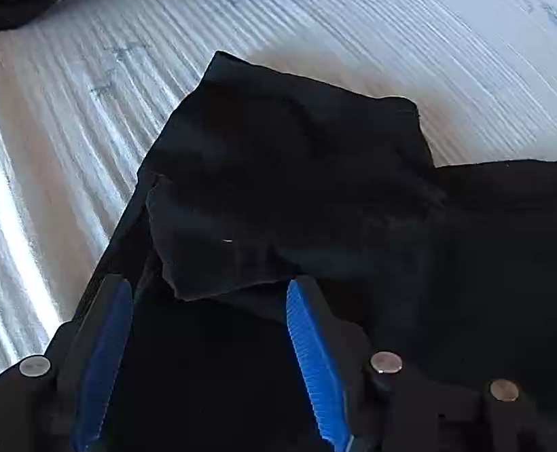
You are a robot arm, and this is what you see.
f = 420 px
how much further is pixel column 14, row 38 than pixel column 264, row 331 from the cam
Answer:
5.5 centimeters
is pixel column 149, row 311 behind pixel column 229, row 140 depth-wise
Answer:
No
Measure how far pixel column 80, row 115 and pixel column 118, row 129 are from each other.
Answer:
2.8 centimeters
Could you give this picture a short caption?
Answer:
A gripper with blue-lined fingers hovers over crumpled dark fabric on a pale surface.
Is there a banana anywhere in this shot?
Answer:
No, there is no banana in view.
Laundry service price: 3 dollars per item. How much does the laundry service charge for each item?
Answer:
It charges 3 dollars per item.
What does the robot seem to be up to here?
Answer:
It seems to be handling or folding a piece of dark cloth.
Tell me the distance from the viewpoint to the black garment located at column 449, row 261.
Answer:
21.2 centimeters
